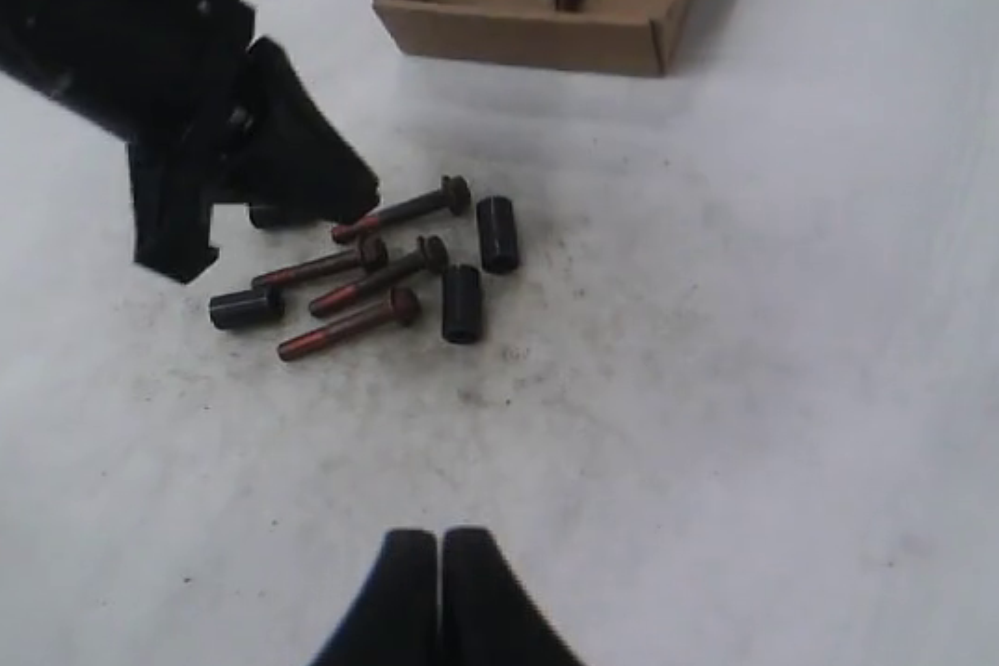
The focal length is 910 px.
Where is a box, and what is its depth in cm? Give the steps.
Pixel: (512, 38)
Endpoints: (372, 6), (691, 6)
Size in the image = 691 - 372 = 319 px
Real size ≈ 16.0 cm
Depth = focal length × real size / size in the image = 910 × 16.0 / 319 = 45.6 cm
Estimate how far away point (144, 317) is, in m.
0.493
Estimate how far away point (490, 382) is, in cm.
41.0
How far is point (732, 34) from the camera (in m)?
0.444
